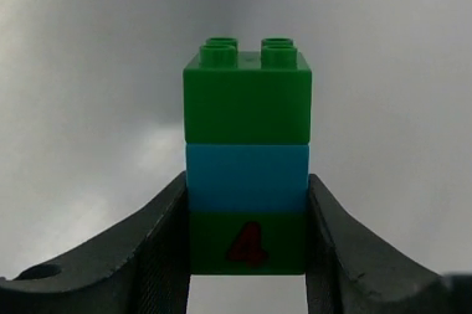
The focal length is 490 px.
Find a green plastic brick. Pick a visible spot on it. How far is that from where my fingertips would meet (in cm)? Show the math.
Where the fingertips would meet: at (249, 183), depth ≈ 14.9 cm
Green plastic brick: at (244, 97), depth ≈ 11.8 cm
Forward = object depth - fingertip depth = 11.8 - 14.9 = -3.1 cm
Right of the fingertips ≈ 0.0 cm
Down from the fingertips ≈ -2.5 cm
Total distance = sqrt(forward^2 + right^2 + down^2) = sqrt((-3.1)^2 + 0.0^2 + (-2.5)^2) = 4.0 cm
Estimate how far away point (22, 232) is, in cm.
18.8
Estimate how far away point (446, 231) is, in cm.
26.7
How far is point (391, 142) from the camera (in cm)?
23.4
